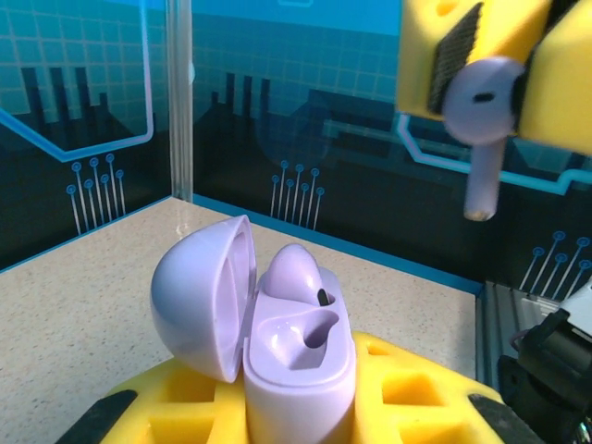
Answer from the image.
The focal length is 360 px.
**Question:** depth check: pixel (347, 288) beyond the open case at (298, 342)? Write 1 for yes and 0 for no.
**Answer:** 1

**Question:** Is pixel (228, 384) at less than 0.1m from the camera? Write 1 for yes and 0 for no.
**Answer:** 1

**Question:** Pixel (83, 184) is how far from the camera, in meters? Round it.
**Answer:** Approximately 0.68m.

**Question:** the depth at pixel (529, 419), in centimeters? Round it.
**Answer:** Approximately 40cm.

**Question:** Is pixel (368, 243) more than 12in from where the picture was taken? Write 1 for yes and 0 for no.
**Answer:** 1

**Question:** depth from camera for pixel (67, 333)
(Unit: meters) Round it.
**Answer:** Approximately 0.47m.

